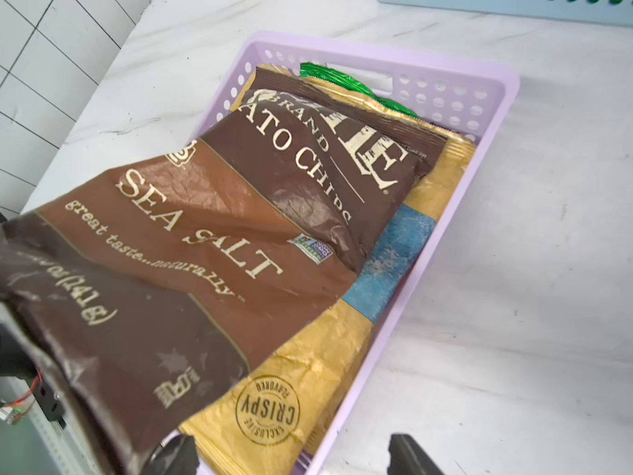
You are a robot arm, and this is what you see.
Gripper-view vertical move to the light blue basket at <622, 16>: up
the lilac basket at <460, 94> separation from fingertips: 0.266 meters
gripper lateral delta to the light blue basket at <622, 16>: 0.283 meters right
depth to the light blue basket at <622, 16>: 0.264 meters
